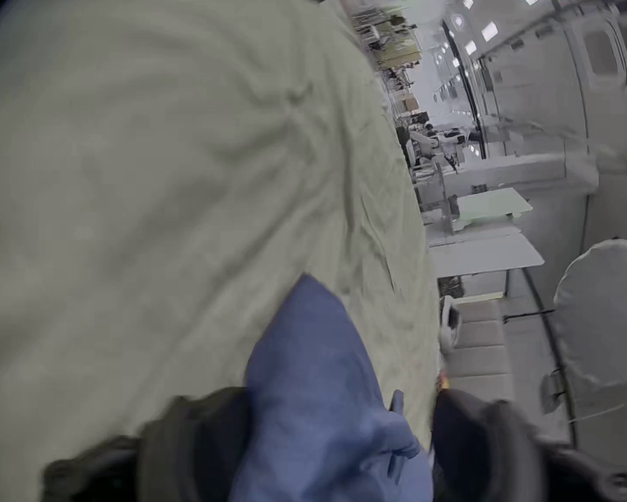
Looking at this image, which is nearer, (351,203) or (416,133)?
(351,203)

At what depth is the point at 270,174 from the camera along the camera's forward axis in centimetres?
13.3

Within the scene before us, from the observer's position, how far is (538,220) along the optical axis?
4.767 meters

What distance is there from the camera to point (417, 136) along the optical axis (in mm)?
3539

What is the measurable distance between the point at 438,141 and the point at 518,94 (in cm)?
461.8

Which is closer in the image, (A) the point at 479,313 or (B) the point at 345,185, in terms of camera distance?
(B) the point at 345,185

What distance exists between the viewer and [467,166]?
493.2 centimetres

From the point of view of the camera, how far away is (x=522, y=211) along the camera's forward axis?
294.0 cm

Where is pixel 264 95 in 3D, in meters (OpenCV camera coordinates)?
(-0.032, -0.096, 0.134)

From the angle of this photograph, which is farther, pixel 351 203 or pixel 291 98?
pixel 351 203

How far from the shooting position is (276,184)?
0.137 meters

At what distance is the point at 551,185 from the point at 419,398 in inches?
273.71

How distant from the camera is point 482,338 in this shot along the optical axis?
0.965 meters

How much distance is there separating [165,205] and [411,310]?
43.8 centimetres

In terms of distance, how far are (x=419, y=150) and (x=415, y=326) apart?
4.098 meters

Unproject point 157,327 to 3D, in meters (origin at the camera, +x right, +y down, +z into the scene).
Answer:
(-0.052, 0.023, 0.069)

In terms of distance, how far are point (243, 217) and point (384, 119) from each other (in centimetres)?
60.0

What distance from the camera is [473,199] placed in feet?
12.332

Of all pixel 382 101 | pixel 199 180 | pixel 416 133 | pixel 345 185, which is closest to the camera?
pixel 199 180

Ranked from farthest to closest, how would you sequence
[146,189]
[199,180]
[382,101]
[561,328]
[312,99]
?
[561,328] → [382,101] → [312,99] → [199,180] → [146,189]

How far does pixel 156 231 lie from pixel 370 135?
1.245 feet

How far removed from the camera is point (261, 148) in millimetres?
128

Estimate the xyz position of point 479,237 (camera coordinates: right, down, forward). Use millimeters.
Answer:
(2469, -275, 3162)
